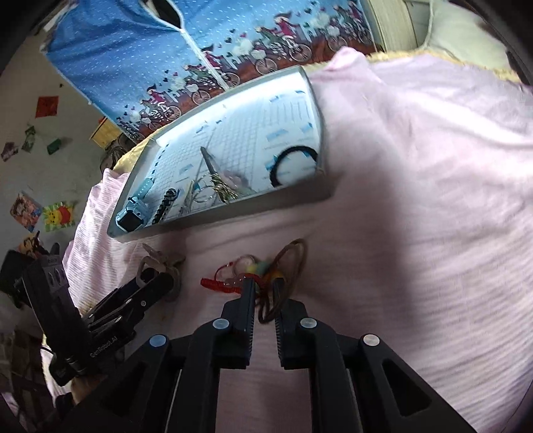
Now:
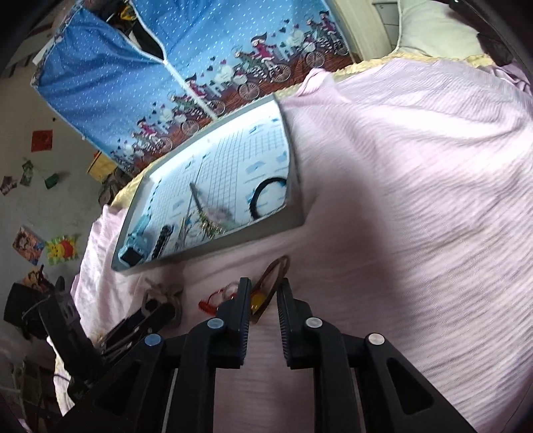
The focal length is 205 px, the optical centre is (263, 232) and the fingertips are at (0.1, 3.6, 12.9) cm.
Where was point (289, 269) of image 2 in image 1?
[308, 251]
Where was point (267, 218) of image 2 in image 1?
[289, 187]
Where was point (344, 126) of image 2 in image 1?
[378, 104]
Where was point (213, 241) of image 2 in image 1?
[225, 207]
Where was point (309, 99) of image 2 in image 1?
[339, 75]
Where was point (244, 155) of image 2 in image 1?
[264, 122]
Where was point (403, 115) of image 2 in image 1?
[440, 105]
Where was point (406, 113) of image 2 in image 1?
[443, 103]
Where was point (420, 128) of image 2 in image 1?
[455, 122]
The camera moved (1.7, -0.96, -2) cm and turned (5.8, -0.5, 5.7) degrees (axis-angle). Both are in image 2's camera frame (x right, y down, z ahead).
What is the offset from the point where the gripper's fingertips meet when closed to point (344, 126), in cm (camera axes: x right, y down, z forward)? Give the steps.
Match in image 1: (378, 104)
Lens distortion: too large to triangulate
Depth ≈ 18.1 cm
Right of the camera ≈ 8.5 cm
Down from the camera ≈ -11.1 cm
From the fingertips = (right, down, depth) − fingertips = (8.5, -11.1, 18.1) − (0.1, 3.6, 12.9) = (8.4, -14.7, 5.2) cm
Would closing now pinch that exact spot? no
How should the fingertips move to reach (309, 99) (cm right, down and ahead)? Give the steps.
Match in image 1: (339, 75)
Lens distortion: too large to triangulate
Depth ≈ 22.4 cm
Right of the camera ≈ 6.2 cm
Down from the camera ≈ -17.5 cm
From the fingertips = (right, down, depth) − fingertips = (6.2, -17.5, 22.4) − (0.1, 3.6, 12.9) = (6.1, -21.1, 9.5) cm
Would closing now pinch that exact spot? no
